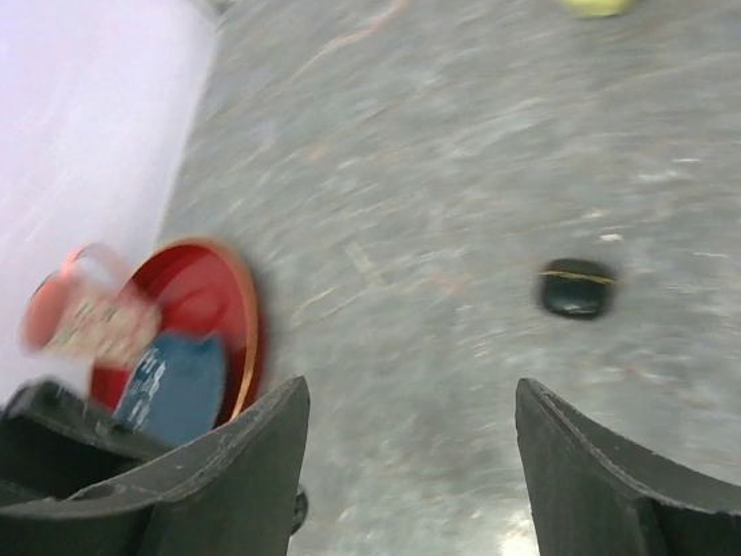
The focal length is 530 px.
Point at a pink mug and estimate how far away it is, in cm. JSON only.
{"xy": [79, 316], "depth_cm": 56.8}
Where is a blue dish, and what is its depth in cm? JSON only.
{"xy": [172, 399], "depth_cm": 59.5}
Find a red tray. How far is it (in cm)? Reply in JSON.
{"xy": [201, 286], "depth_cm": 63.8}
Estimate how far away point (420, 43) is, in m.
0.549
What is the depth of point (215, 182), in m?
0.679
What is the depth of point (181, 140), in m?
0.758
